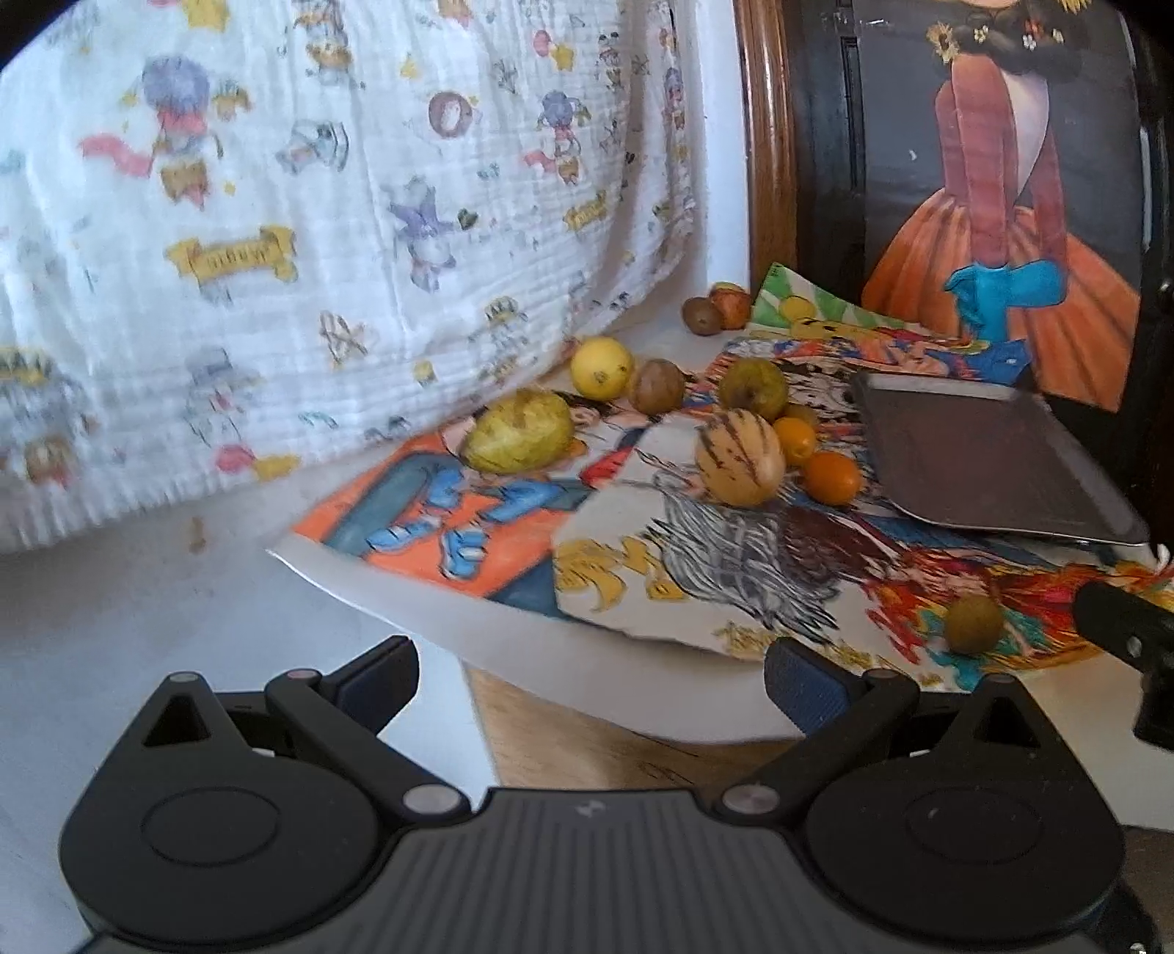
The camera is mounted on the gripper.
**Question:** How much is the width of the golden fruit at (739, 459) in centimeters? No need to be exact. Reply in plain English.
**Answer:** In reality, the golden fruit at (739, 459) is 4 cm wide.

**Question:** Which of the cartoon drawing at (422, 230) and the metal tray at (963, 455) is at the greater distance from the camera? Reply in plain English.
**Answer:** Of the cartoon drawing at (422, 230) and the metal tray at (963, 455), the one with the larger depth is the metal tray.

